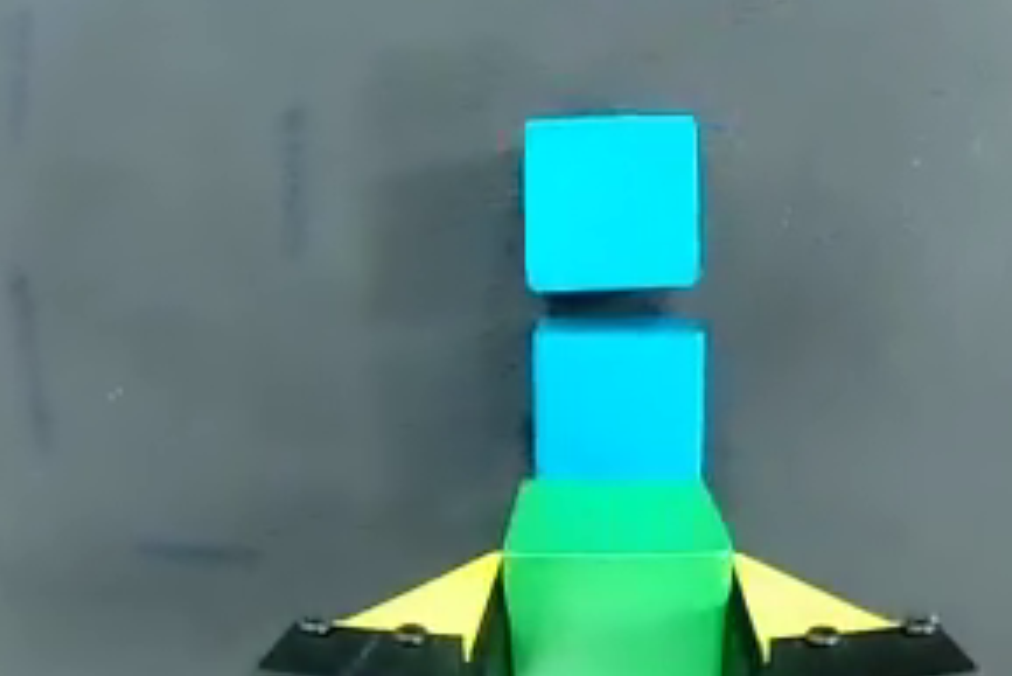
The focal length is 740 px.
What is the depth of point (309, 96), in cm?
15.0
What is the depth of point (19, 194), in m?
0.14
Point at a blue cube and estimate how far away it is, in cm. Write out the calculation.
Position in the image: (607, 180)
Endpoints: (609, 116), (615, 288)
Span in the image = sqrt((615 - 609)^2 + (288 - 116)^2) = 172 px
True span: about 3.0 cm
Depth = focal length * true span / span in the image = 740 * 3.0 / 172 = 12.9 cm
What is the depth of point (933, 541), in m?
0.17
